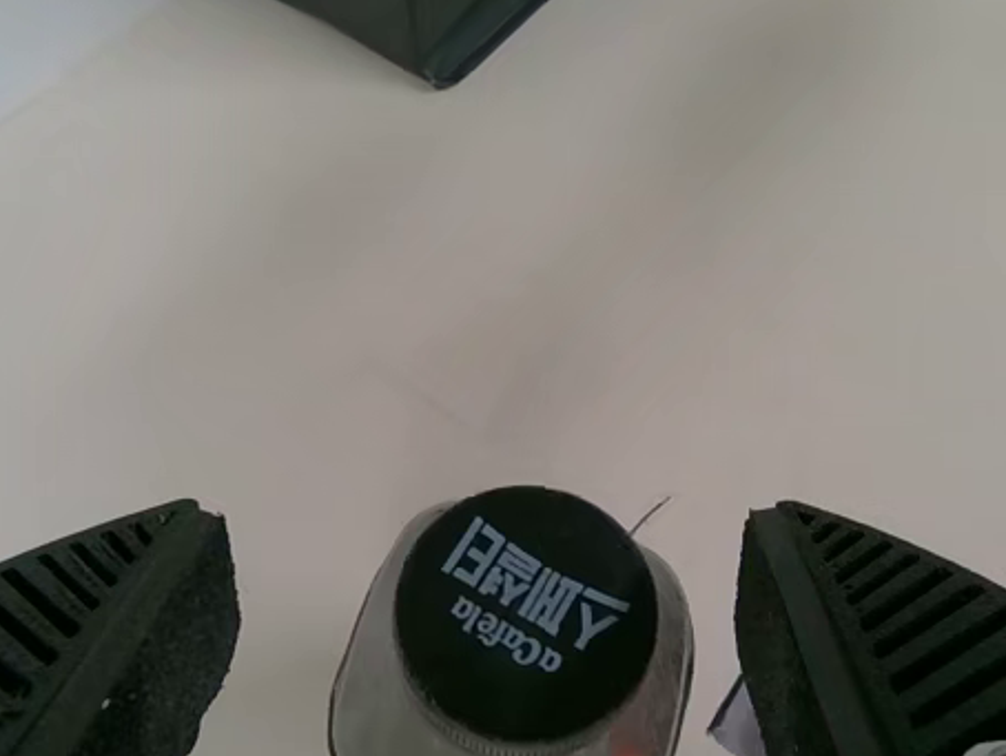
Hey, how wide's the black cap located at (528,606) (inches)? Maybe 1.5 inches.
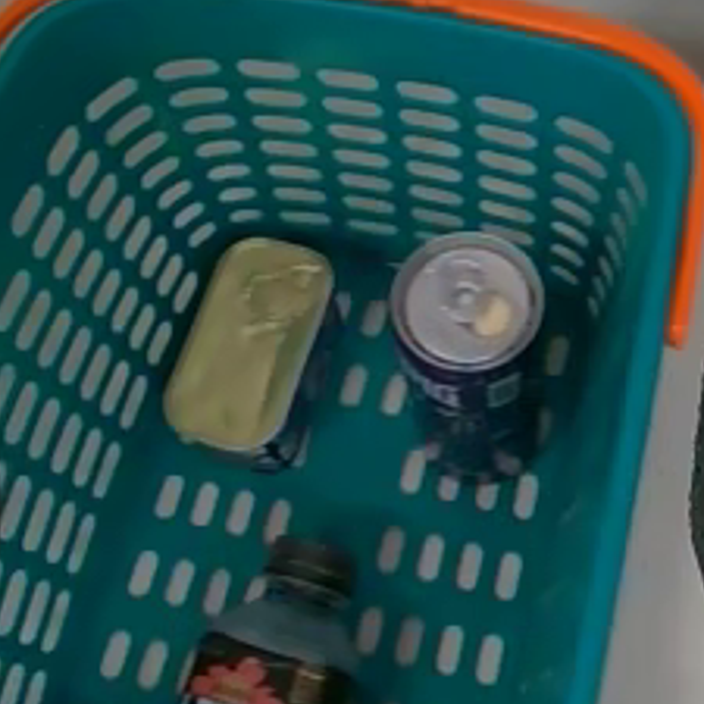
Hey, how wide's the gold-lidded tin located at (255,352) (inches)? Maybe 2.5 inches.
